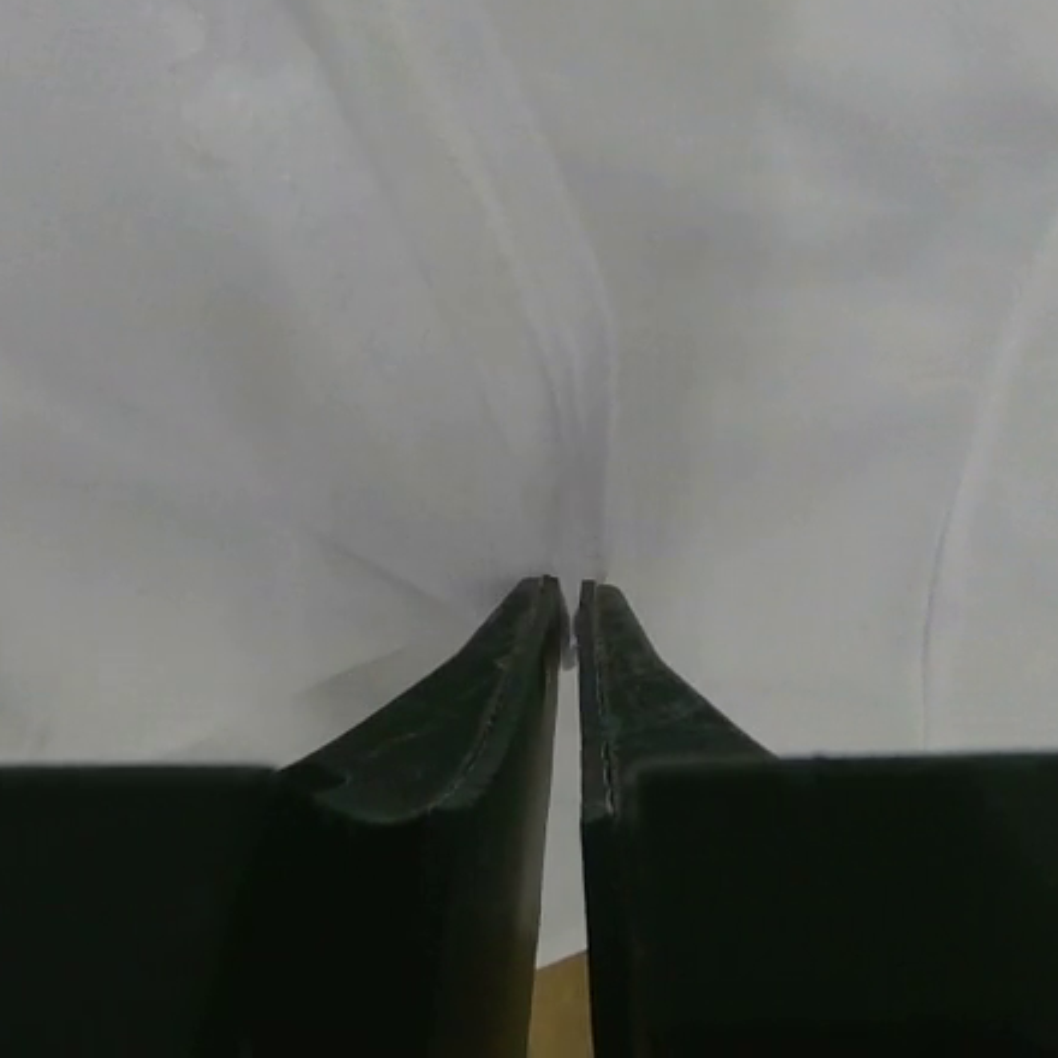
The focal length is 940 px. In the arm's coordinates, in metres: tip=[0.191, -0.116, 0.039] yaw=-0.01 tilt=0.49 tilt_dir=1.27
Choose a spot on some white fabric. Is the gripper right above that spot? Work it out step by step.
White fabric: at (970, 217)
Going straight down, the gripper lands at: (549, 512)
Gap right in the picture ≈ 0.077 m
Gap up in the picture ≈ 0.052 m
Picture right, in the arm's axes = (cos(yaw), sin(yaw)) = (cos(-0.01), sin(-0.01)) = (1.000, -0.010)
Picture up, in the arm's axes = (-sin(yaw), cos(yaw)) = (0.010, 1.000)
Move = gap right × picture right + gap up × picture up = 0.077 × (1.000, -0.010) + 0.052 × (0.010, 1.000) = (0.078, 0.051) m
New position = tip + move = (0.191, -0.116) + (0.078, 0.051) = (0.269, -0.065) m
Distance to move = √(0.078² + 0.051²) = 0.093 m
Lined up (within 0.02 m)? 0.093 ≥ 0.02, so no
